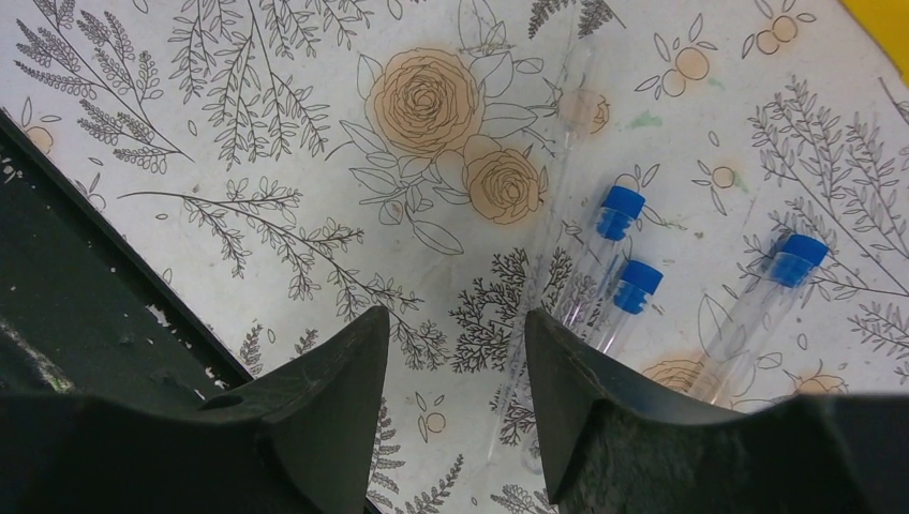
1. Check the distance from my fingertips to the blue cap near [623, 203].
0.070 meters.
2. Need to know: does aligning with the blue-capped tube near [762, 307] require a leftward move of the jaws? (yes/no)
No.
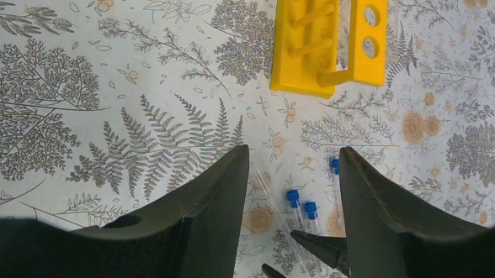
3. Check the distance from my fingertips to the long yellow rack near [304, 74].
0.252 meters.
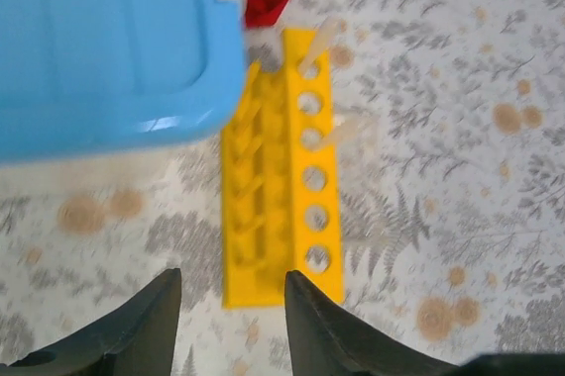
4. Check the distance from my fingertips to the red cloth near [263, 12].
0.375 meters.
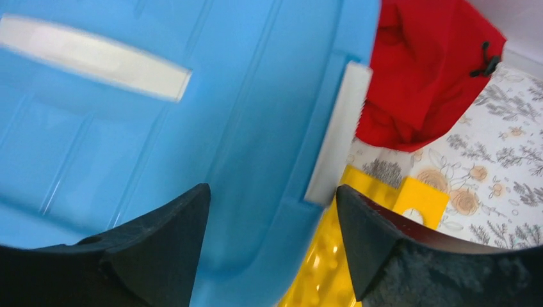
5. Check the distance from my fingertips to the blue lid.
0.098 meters.
